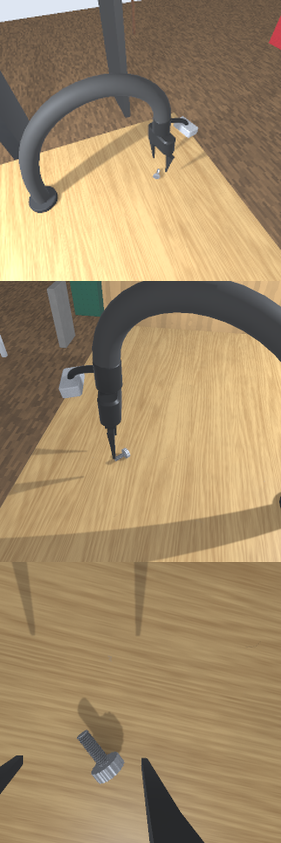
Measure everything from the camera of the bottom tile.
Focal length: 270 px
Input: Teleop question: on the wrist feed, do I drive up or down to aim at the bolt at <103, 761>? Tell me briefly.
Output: Down, in the camera frame.
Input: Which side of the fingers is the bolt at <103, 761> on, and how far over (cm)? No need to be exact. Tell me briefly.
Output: About 1 cm right, I think.
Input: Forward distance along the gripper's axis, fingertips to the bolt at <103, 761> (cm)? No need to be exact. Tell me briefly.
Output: 3 cm forward.
